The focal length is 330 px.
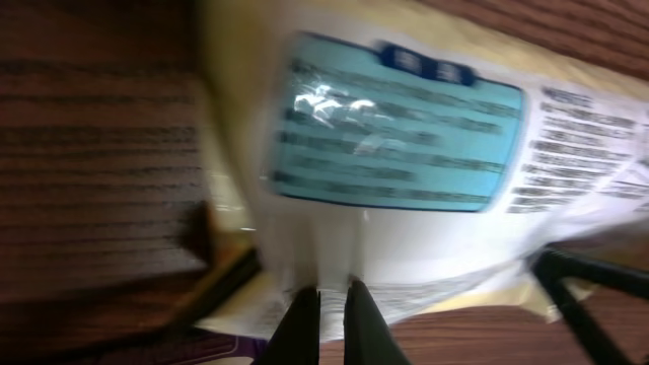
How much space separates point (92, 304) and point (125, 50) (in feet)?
0.33

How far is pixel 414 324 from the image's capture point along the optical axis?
7.34 inches

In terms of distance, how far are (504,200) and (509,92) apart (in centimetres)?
4.3

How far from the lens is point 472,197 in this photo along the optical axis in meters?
0.12

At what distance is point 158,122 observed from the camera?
0.10m

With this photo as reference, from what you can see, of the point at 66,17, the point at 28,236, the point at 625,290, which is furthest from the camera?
the point at 625,290

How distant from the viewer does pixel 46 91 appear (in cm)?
8.7

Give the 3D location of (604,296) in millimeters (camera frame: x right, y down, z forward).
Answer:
(190, 77, 222)

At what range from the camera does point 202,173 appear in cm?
11.0

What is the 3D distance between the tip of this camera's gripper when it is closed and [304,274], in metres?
0.03

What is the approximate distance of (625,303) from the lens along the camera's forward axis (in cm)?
23.4

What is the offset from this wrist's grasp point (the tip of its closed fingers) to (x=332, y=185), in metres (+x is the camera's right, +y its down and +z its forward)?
(0.003, -0.033, 0.014)

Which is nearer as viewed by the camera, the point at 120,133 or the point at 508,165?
the point at 120,133

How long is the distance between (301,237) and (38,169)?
8.3 centimetres

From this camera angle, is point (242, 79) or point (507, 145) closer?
point (242, 79)

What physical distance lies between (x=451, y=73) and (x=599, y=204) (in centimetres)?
11.1

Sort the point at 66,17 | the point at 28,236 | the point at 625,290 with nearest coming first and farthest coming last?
the point at 66,17, the point at 28,236, the point at 625,290

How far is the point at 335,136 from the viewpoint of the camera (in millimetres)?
102

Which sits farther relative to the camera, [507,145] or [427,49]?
[507,145]

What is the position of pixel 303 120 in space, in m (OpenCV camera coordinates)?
(-0.006, -0.019, 0.098)

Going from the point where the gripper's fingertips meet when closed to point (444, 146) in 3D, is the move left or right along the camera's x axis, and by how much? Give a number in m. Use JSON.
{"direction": "right", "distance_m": 0.042}

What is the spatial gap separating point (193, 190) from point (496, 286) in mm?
148

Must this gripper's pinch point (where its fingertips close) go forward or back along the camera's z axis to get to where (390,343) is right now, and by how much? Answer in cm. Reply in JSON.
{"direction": "back", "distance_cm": 3.4}

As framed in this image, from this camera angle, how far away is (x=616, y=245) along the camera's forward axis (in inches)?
7.12

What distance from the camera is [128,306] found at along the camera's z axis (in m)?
0.13

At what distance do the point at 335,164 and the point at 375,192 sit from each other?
0.02 meters

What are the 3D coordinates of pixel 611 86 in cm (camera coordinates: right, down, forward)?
(11.0, -3.7, 12.5)
